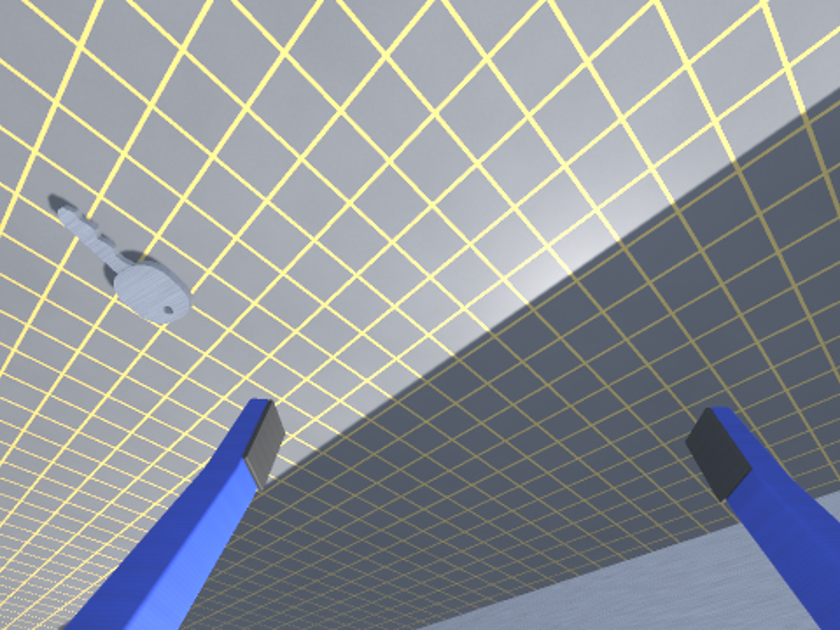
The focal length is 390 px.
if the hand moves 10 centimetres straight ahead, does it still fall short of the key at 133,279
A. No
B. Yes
A
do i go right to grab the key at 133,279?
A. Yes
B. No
B
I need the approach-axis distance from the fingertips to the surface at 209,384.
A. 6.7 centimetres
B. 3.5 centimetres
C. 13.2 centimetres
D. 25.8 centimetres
A
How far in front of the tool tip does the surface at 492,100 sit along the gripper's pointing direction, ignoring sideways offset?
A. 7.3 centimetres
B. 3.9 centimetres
A
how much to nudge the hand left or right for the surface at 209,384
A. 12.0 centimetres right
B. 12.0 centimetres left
B
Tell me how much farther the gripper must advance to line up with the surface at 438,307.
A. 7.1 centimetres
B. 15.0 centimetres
A
